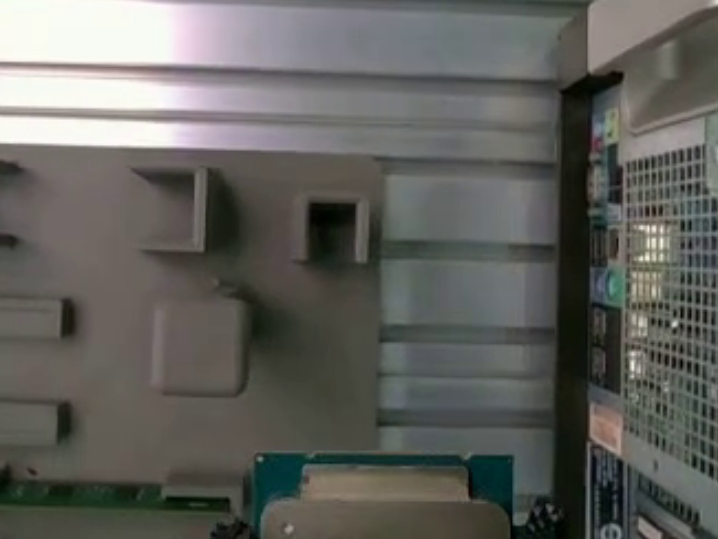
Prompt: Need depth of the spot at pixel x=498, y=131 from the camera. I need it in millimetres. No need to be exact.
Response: 419 millimetres

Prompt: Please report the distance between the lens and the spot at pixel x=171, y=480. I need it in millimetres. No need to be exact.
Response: 398 millimetres

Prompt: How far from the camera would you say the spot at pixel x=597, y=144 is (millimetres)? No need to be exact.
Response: 397 millimetres

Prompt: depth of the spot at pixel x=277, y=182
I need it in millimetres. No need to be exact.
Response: 408 millimetres

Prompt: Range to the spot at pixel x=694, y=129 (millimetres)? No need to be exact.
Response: 300 millimetres

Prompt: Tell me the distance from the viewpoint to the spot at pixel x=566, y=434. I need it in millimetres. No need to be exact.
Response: 409 millimetres

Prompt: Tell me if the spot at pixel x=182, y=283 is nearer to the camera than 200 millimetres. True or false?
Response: False

